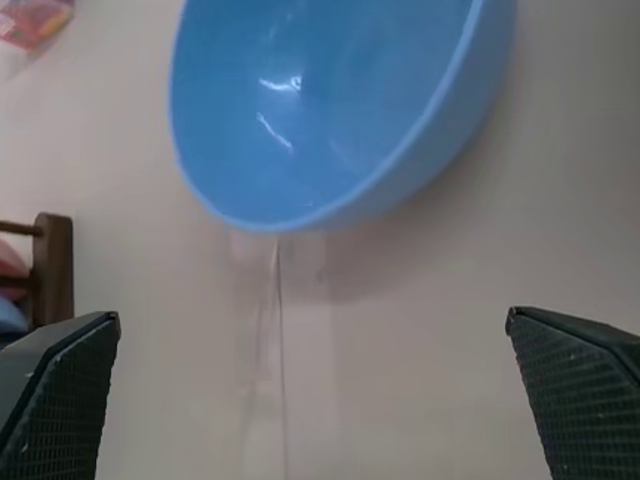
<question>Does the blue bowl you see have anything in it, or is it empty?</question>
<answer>It looks empty.</answer>
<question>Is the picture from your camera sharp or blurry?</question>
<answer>The picture is somewhat blurry, with soft edges and little fine detail.</answer>
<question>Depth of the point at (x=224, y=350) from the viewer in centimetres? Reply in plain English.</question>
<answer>Roughly 27.9 centimeters.</answer>
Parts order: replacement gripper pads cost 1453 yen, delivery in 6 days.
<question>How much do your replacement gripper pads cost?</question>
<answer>1453 yen</answer>
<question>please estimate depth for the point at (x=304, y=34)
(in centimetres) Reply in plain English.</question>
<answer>Depth: 24.7 centimeters.</answer>
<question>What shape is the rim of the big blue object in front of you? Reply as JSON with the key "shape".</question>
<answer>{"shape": "round"}</answer>
